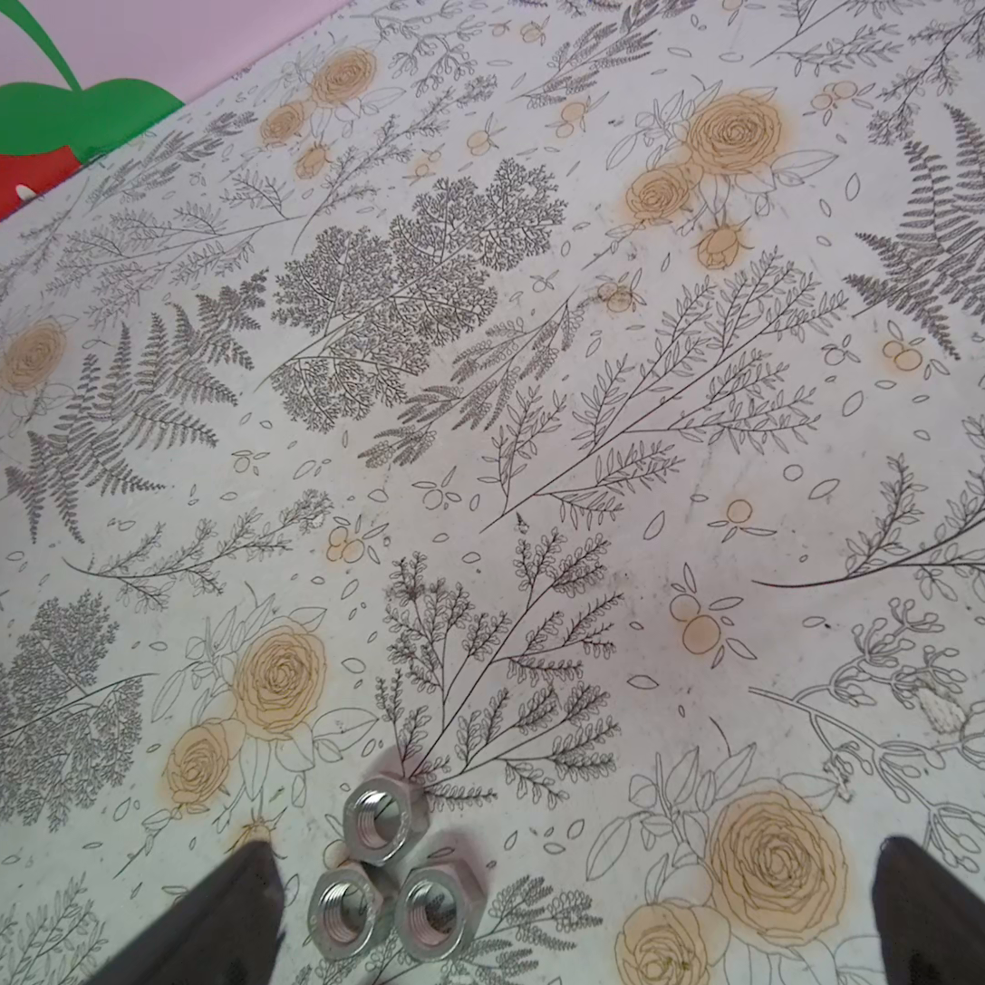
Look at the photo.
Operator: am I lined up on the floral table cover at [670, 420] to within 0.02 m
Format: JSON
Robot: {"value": false}
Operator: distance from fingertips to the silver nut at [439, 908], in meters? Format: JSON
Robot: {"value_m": 0.121}
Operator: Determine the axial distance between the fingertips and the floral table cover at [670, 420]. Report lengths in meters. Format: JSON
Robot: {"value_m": 0.162}
